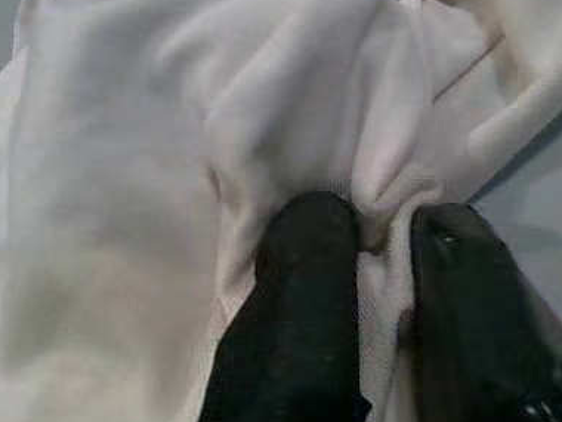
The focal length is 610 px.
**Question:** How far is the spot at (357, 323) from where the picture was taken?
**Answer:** ~7.9 cm

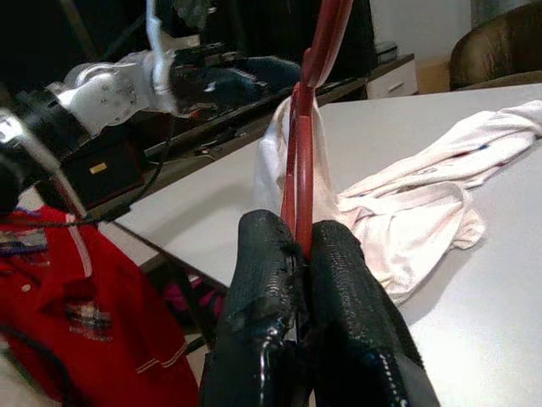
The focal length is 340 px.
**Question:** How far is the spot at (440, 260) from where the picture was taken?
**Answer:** ~28.3 cm

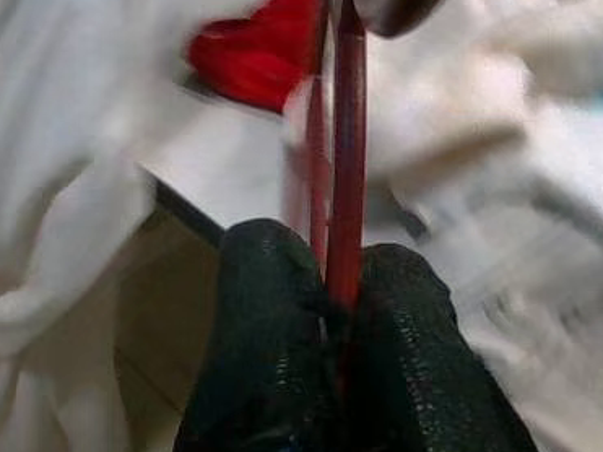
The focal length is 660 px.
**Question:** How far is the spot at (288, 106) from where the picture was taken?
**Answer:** ~36.3 cm

